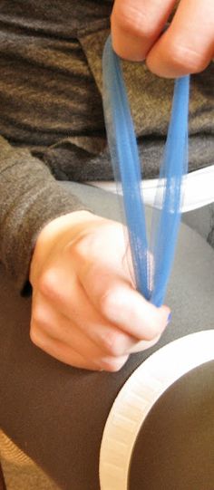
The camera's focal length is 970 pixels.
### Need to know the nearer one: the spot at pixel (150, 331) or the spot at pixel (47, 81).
spot at pixel (150, 331)

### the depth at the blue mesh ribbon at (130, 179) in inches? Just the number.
21.0

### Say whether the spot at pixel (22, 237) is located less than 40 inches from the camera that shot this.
Yes

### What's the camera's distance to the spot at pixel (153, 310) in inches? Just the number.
21.2

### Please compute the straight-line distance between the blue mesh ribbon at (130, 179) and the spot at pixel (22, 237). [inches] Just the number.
5.3

